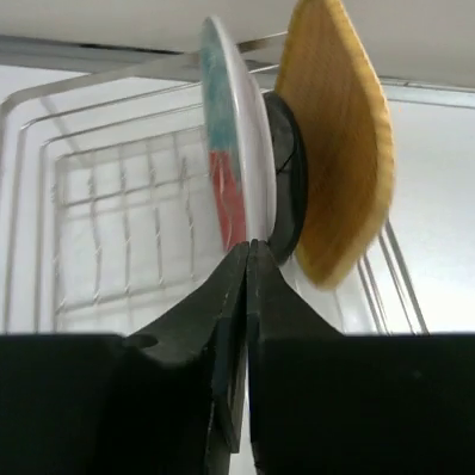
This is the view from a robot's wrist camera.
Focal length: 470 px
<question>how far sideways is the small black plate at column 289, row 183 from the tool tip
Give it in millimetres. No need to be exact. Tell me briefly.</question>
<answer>22 mm right, more or less.</answer>
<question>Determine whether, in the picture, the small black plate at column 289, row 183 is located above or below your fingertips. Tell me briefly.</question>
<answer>In the picture, the small black plate at column 289, row 183 is above the fingertips.</answer>
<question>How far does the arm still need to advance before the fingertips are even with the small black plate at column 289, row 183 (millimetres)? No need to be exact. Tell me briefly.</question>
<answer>Approximately 141 mm.</answer>
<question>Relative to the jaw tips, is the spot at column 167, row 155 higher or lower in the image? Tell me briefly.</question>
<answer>The spot at column 167, row 155 is higher in the image.</answer>
